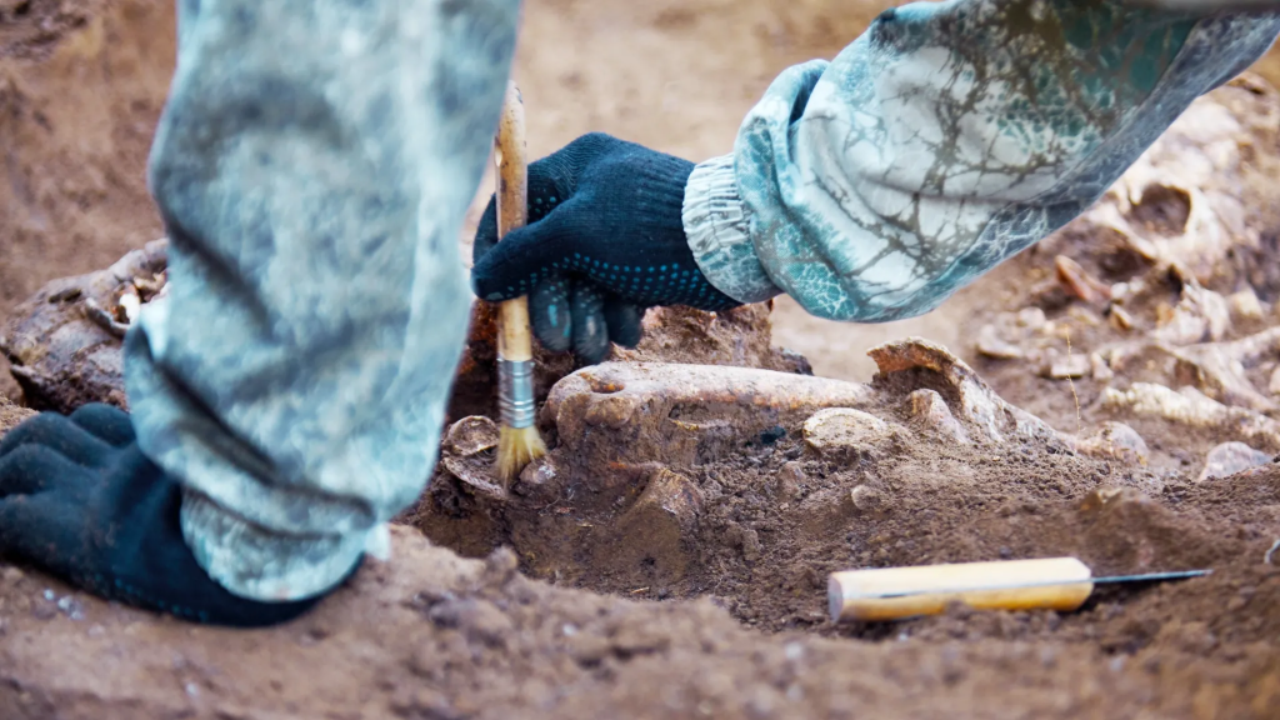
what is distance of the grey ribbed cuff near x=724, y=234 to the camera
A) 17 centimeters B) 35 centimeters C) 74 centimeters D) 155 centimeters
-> C)
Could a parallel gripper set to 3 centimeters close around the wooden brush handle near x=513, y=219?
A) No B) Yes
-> B)
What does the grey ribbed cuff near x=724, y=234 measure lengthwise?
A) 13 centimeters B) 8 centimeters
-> B)
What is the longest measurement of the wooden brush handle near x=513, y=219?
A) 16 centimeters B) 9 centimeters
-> A)
